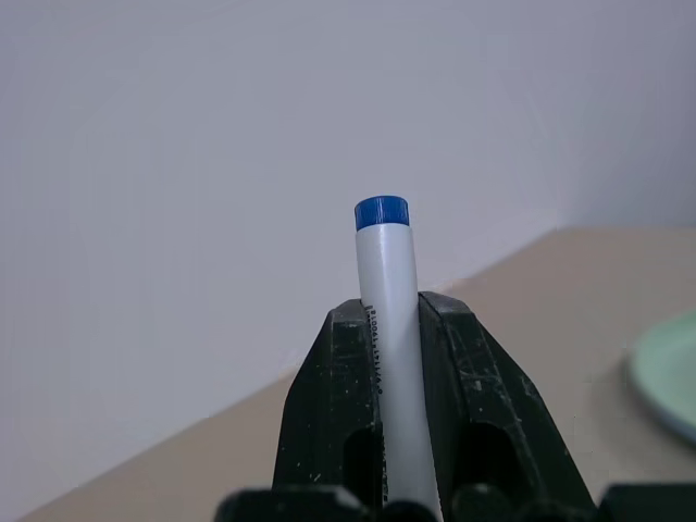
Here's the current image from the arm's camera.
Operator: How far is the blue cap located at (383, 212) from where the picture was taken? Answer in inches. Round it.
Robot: ~4 in
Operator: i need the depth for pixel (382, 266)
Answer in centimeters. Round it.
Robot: ~10 cm
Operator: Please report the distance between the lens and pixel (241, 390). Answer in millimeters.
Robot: ~547 mm
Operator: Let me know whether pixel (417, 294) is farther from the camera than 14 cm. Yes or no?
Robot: no
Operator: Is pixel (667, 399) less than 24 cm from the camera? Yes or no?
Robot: no
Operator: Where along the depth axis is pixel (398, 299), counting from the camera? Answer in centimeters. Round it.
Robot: ~9 cm
